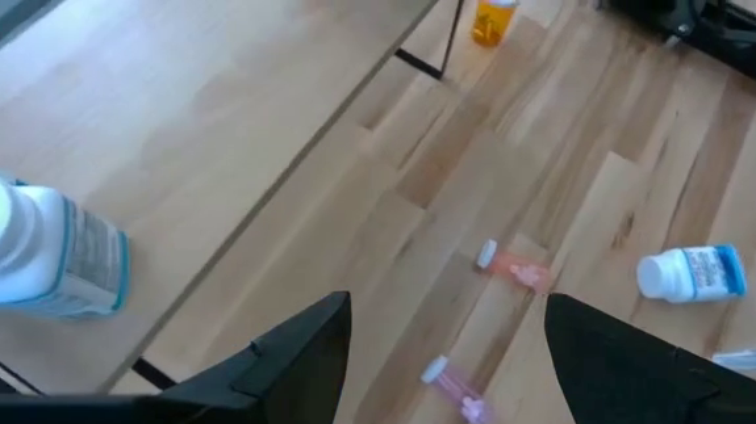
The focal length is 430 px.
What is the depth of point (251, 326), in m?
0.374
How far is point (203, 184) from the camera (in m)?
0.254
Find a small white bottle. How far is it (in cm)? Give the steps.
Position in the image: (688, 275)
Opposite edges: (689, 248), (693, 301)
Size in the image = √((693 - 689)² + (301 - 248)²) = 53 px
Real size ≈ 4.9 cm
Depth = focal length × real size / size in the image = 430 × 4.9 / 53 = 39.8 cm
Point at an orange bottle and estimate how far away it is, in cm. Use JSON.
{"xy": [489, 37], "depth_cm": 48.9}
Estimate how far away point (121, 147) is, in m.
0.255
